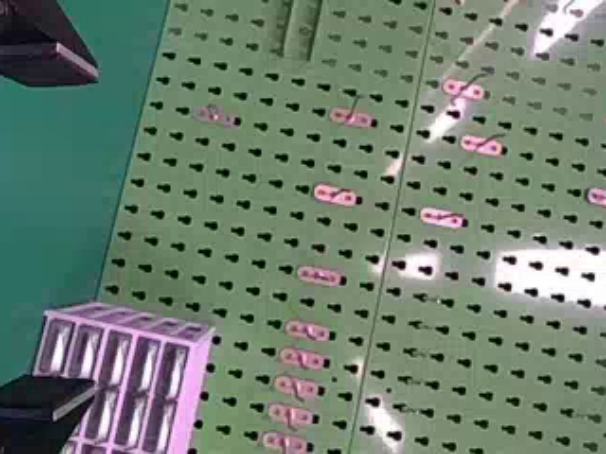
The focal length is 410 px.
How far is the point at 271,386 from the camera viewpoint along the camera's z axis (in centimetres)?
71.8

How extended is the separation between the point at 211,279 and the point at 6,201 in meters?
0.35

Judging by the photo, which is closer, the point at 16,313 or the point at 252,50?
the point at 16,313

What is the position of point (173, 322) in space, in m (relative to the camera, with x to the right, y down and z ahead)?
(-0.217, 0.160, 0.675)

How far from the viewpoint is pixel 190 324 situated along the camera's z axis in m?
0.69

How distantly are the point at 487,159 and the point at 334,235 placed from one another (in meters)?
0.32

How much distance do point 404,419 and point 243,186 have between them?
0.51 meters

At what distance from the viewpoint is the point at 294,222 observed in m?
0.74

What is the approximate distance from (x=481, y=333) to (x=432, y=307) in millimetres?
101

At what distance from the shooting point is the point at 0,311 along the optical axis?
1.552 feet

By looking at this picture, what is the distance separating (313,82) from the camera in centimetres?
76.9

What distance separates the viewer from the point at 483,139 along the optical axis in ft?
2.54

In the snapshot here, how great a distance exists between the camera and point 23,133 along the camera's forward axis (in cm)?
45.0

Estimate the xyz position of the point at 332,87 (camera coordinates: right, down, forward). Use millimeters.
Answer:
(54, -261, 769)

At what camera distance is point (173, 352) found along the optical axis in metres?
0.57

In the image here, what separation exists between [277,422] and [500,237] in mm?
524

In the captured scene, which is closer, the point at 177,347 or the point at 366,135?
the point at 177,347

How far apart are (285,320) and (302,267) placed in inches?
3.91

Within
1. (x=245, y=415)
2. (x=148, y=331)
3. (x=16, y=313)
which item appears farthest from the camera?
(x=245, y=415)

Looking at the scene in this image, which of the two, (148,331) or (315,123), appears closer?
(148,331)

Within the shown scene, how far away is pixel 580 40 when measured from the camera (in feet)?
2.62

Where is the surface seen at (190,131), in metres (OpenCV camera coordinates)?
(-0.209, -0.177, 0.750)

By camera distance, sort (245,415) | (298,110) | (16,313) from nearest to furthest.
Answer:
1. (16,313)
2. (245,415)
3. (298,110)
